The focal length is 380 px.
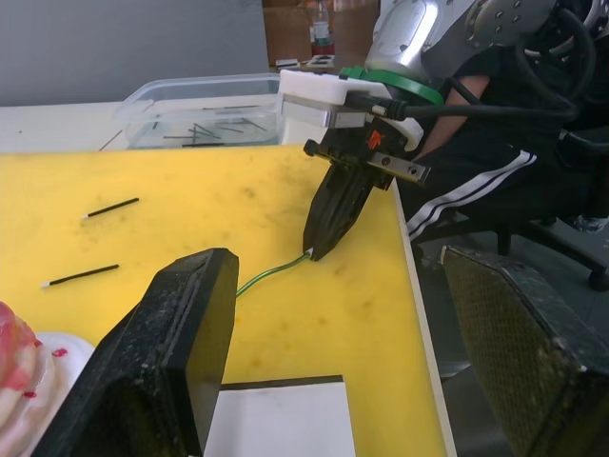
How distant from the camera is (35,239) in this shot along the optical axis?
1.029 feet

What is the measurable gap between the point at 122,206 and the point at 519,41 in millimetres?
344

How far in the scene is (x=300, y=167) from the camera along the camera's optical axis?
380 mm

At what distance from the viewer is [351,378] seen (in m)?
0.20

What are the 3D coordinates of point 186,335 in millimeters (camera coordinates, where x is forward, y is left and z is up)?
(61, 19, -17)

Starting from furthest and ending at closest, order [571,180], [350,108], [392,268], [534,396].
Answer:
1. [571,180]
2. [392,268]
3. [350,108]
4. [534,396]

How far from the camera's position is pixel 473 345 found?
8.4 centimetres

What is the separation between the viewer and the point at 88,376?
58 millimetres

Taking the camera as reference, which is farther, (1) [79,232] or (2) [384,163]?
(1) [79,232]

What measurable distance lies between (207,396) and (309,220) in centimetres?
21.0

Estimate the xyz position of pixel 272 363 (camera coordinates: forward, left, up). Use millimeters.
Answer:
(213, 19, -75)

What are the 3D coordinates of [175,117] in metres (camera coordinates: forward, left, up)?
(0.466, 0.163, 0.141)

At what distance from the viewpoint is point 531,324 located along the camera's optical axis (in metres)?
0.06

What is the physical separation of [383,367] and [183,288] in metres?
0.17

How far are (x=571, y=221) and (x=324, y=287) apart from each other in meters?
0.96

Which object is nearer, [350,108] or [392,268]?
[350,108]

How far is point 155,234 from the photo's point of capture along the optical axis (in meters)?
0.31

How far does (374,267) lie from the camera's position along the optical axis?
0.27 meters

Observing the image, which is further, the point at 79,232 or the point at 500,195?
the point at 500,195

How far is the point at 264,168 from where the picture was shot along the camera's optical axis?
0.38m

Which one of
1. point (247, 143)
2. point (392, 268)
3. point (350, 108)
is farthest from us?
point (247, 143)

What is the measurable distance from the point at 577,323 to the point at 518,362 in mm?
12

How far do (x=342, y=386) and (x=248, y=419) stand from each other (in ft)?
0.16
